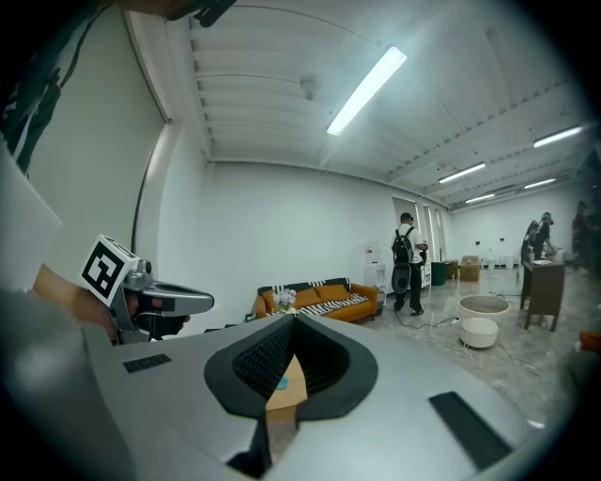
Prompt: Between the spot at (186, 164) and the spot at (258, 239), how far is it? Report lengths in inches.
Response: 54.5 inches.

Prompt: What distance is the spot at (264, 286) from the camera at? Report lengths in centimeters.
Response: 210.5 centimeters.

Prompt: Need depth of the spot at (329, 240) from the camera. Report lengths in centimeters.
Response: 246.0 centimeters.

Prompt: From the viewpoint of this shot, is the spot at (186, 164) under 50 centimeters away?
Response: No.

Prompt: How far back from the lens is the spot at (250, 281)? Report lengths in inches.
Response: 81.0 inches.

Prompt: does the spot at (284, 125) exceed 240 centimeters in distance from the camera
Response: No.

